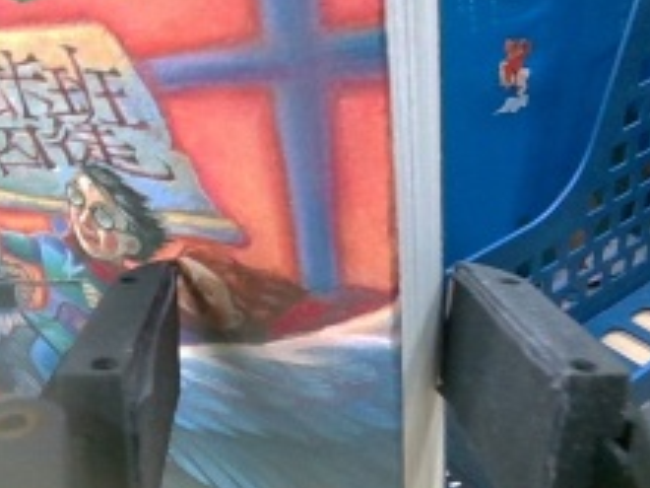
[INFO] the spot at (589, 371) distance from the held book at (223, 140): 5.7 cm
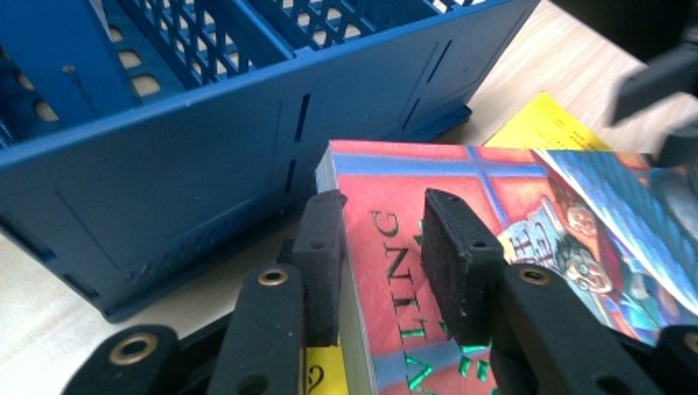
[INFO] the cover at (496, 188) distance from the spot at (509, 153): 2.0 cm
